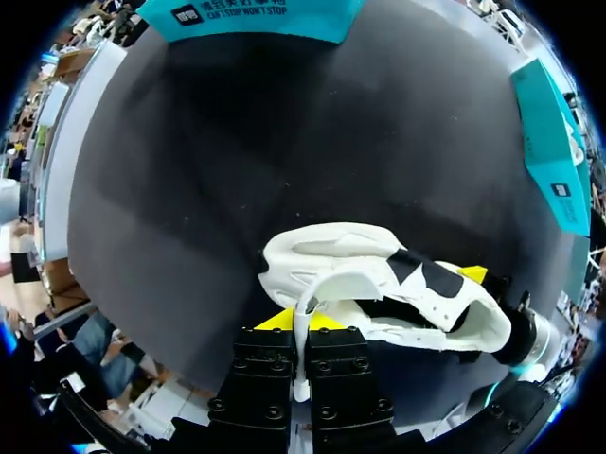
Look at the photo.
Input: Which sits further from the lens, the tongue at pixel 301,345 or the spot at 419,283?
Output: The spot at 419,283
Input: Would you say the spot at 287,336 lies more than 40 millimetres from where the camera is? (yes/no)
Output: Yes
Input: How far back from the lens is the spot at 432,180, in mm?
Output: 209 millimetres
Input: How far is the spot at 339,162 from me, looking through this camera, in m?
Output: 0.215 metres
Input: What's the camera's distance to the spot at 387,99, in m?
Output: 0.200 metres
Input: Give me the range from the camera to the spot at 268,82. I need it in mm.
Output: 207 millimetres
